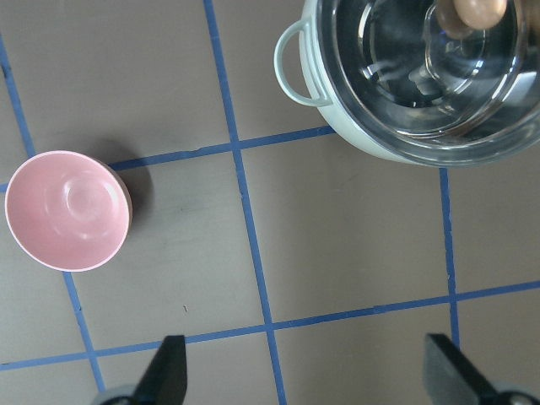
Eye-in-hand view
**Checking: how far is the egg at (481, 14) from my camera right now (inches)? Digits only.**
14.5

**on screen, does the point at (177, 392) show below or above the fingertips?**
below

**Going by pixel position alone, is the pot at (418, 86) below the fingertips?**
no

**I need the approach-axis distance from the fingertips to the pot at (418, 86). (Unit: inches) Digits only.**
10.2

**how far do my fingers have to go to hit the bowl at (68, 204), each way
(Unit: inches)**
left: 10.1, up: 0.9, forward: 12.2

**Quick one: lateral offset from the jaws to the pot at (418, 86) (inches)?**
right: 5.5

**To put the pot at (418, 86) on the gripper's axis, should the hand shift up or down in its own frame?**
up

